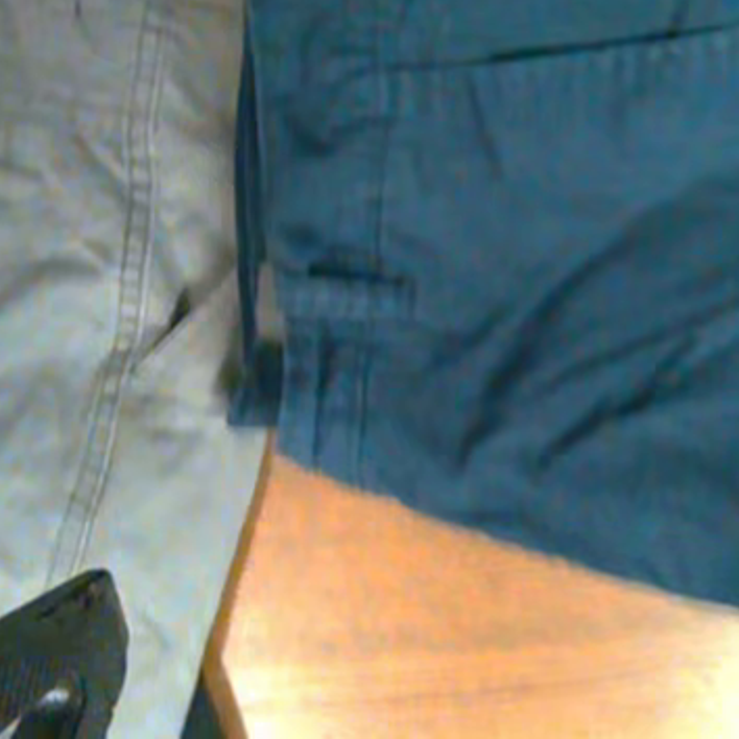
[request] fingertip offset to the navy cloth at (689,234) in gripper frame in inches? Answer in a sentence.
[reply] Relative to the jaws and in their own frame, the navy cloth at (689,234) is 3.5 inches right, 0.1 inches up and 7.1 inches forward.
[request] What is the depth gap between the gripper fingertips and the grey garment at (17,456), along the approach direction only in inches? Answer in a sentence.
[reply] Counting only the direction the gripper points, the grey garment at (17,456) is ahead of the jaw tips by 5.3 inches.
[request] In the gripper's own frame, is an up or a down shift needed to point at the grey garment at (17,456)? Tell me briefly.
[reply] Go down.
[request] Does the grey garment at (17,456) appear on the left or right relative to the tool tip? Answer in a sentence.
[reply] In this image, the grey garment at (17,456) sits on the gripper's left.
